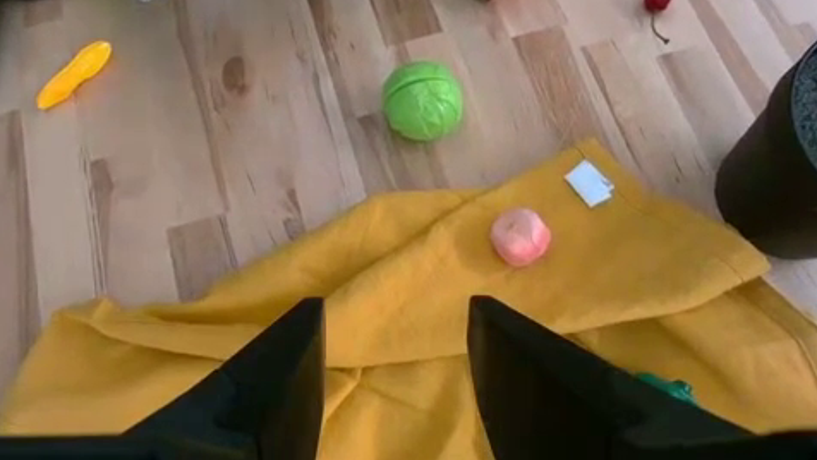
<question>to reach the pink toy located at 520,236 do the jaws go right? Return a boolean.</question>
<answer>true</answer>
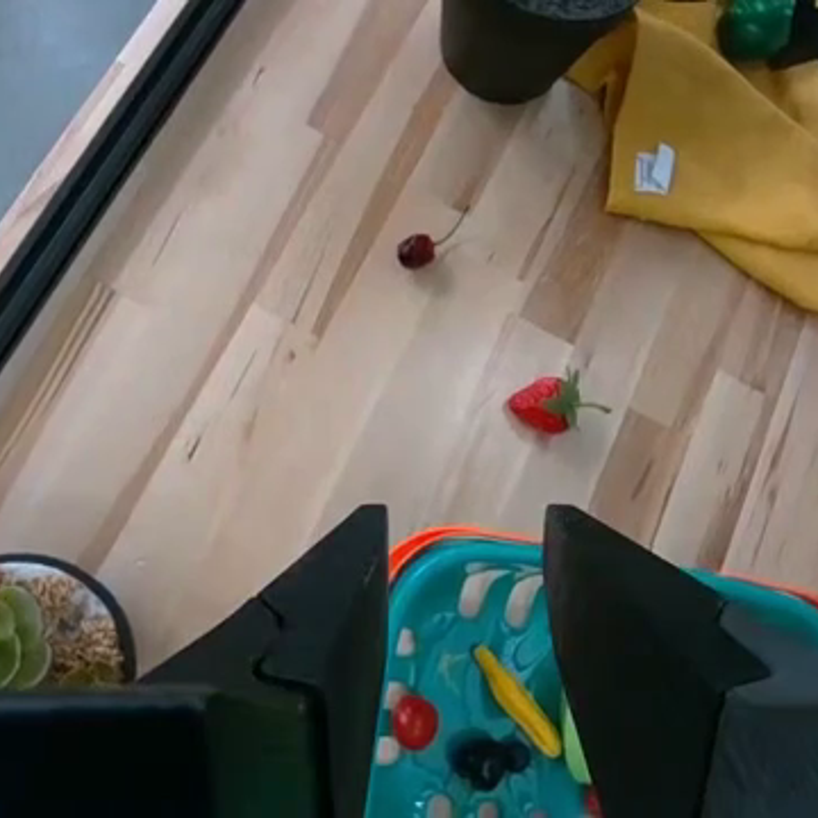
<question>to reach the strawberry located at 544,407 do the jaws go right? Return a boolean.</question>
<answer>true</answer>
